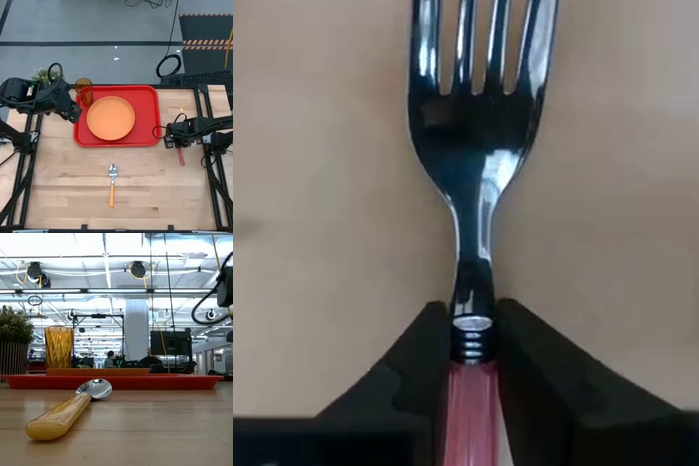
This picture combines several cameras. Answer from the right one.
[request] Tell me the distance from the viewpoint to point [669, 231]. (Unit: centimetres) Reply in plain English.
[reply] Looks like 10 centimetres.
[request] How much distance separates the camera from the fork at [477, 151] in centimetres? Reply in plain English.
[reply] It's 9 centimetres away.
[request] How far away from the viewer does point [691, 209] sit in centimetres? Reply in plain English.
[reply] About 10 centimetres from the camera.
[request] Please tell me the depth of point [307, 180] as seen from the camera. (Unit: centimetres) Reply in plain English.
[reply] Its depth is about 10 centimetres.
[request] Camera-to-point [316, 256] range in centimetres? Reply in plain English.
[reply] Depth: 11 centimetres.
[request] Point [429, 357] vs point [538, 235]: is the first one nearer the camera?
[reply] Yes
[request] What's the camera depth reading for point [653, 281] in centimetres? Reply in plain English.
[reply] Roughly 11 centimetres from the viewpoint.
